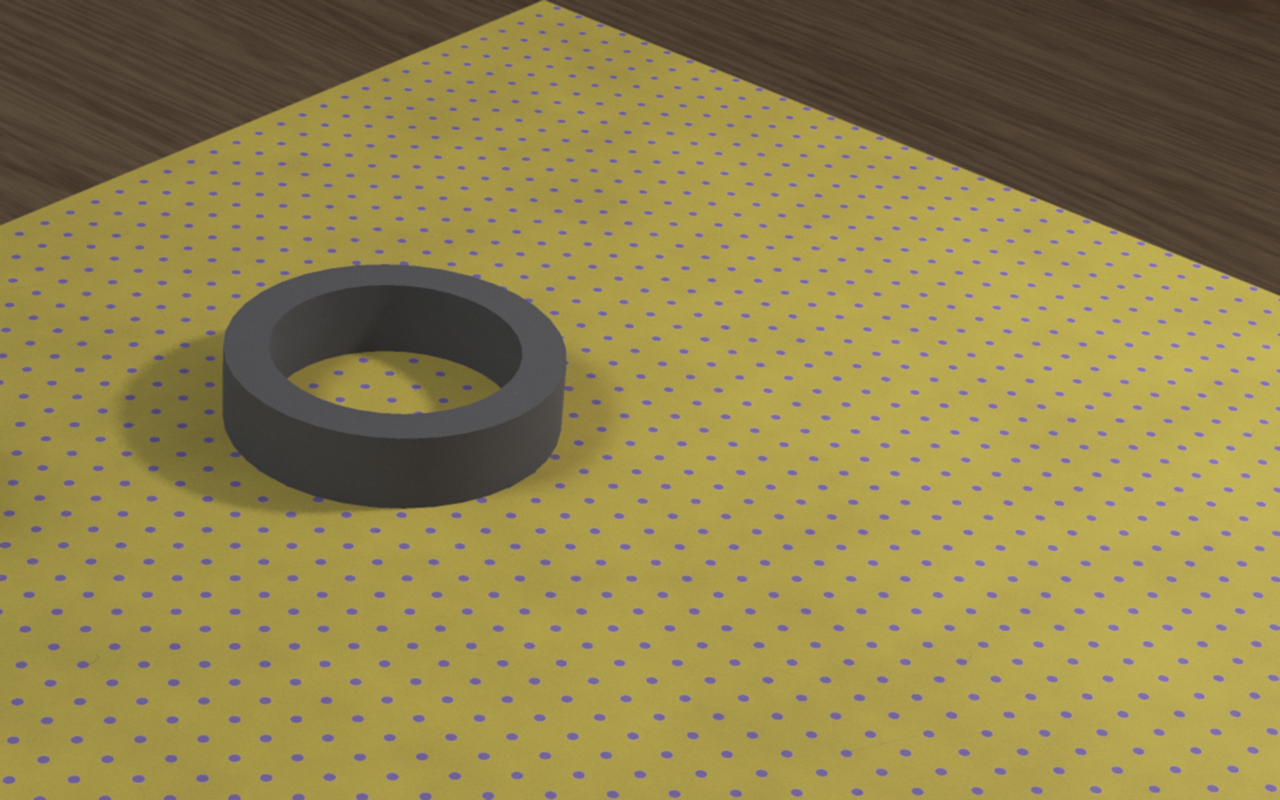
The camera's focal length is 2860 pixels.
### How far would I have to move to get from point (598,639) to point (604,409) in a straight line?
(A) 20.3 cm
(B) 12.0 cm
(B)

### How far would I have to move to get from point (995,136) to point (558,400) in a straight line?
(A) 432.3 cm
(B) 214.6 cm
(B)

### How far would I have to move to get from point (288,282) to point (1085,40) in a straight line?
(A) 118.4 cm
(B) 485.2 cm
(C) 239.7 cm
(C)

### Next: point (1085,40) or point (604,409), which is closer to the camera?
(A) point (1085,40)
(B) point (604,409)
(B)

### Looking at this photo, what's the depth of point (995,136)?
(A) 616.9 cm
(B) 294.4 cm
(B)

